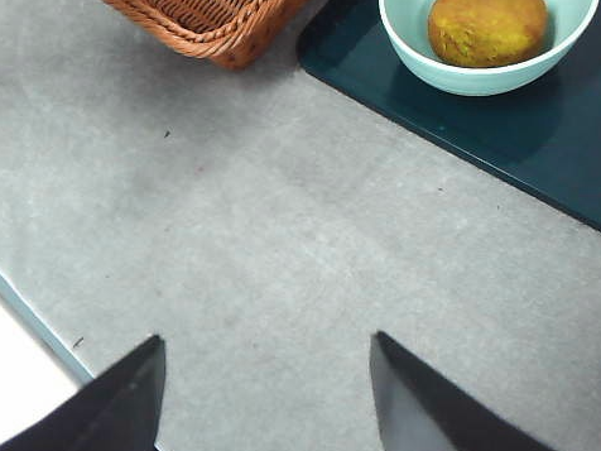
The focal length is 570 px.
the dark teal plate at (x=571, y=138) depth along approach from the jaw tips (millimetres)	229
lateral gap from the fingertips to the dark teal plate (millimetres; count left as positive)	-181
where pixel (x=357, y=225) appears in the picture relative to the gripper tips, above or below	above
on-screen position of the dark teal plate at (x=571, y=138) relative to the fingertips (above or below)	above
